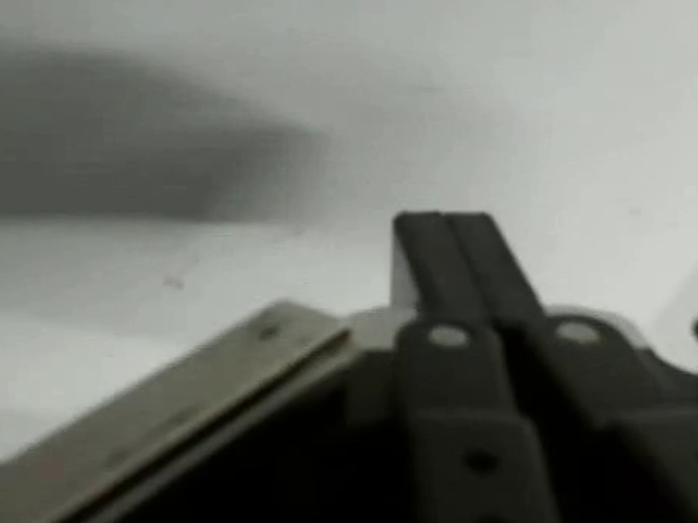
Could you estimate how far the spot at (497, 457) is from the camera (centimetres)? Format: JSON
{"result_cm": 10.5}
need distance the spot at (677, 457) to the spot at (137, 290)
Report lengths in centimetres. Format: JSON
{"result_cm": 12.2}
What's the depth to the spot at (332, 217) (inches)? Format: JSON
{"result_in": 7.9}
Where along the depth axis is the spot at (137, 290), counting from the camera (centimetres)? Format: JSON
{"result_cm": 20.8}
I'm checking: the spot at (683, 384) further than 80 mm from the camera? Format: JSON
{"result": true}
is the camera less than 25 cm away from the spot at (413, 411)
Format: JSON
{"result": true}
